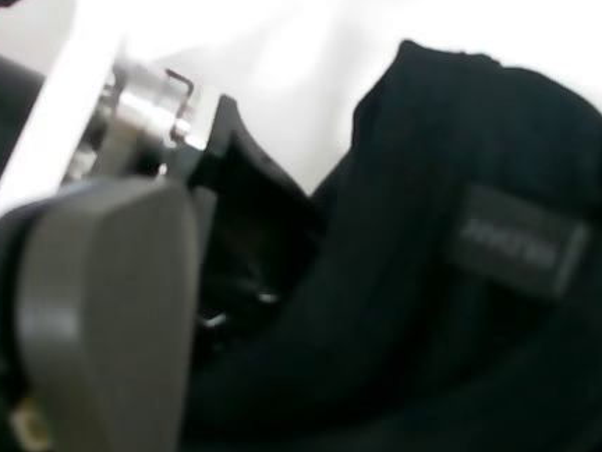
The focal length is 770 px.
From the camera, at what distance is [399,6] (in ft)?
0.899

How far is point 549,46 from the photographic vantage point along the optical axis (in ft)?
0.826

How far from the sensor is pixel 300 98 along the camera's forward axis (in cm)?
27.7

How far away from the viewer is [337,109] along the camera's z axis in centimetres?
27.1

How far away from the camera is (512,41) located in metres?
0.257
